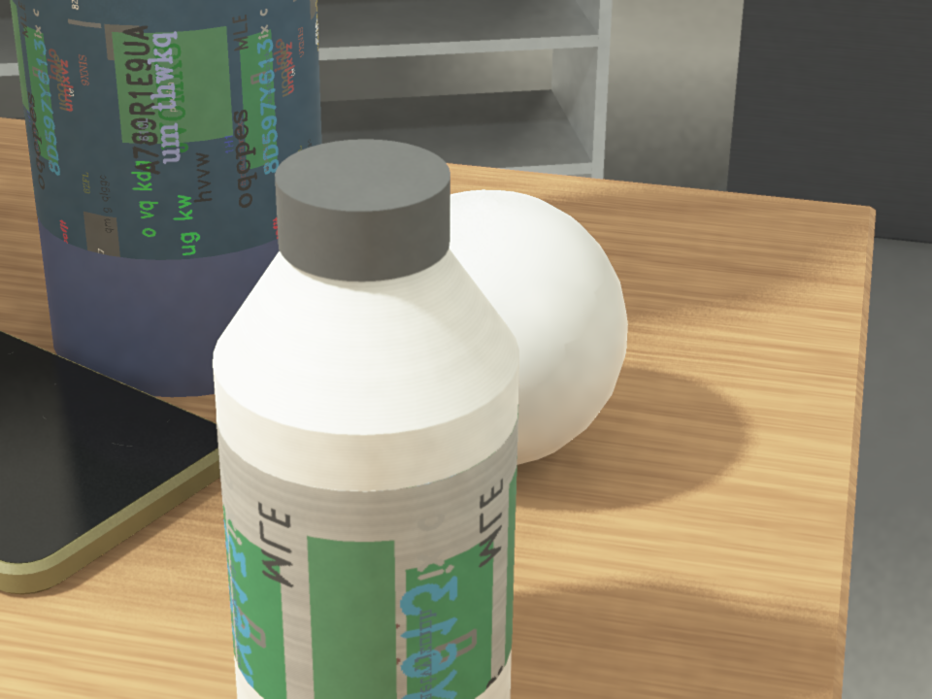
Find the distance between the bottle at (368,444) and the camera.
295 millimeters
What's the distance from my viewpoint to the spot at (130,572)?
391 millimeters
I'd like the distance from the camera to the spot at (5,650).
368 millimeters
